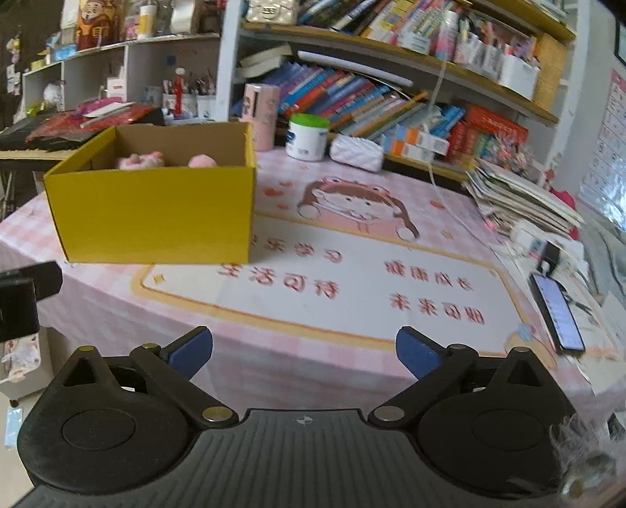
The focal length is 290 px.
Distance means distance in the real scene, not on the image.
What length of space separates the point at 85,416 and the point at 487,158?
0.933m

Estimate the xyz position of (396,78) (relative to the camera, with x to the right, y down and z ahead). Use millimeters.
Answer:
(253, -485, 647)

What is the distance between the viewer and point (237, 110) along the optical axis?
74.5 cm

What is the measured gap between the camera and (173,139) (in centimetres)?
41.7

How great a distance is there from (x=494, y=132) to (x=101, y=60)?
1588 millimetres

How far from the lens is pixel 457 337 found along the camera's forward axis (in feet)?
0.969

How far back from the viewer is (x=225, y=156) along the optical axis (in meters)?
0.455

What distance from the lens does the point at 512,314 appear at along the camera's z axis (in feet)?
1.118

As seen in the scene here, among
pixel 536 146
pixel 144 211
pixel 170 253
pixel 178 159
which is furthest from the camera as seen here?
pixel 536 146

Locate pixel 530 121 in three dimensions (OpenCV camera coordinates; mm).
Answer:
(788, -476, 693)

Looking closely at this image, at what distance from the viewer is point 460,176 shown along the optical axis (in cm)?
70.9

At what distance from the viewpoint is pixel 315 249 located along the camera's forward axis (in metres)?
0.388

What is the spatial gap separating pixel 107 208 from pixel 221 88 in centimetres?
57.6

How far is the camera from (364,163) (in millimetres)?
658

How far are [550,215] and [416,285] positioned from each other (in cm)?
45.1

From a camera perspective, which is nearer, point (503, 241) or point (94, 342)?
point (94, 342)

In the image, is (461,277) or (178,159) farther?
(178,159)

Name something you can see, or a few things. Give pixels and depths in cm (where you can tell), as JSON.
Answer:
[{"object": "phone", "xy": [558, 313]}, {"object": "green-lidded white jar", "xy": [307, 137], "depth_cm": 62.6}, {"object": "pink holder", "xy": [260, 117], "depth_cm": 62.7}, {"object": "cartoon girl", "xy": [352, 207], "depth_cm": 50.6}]
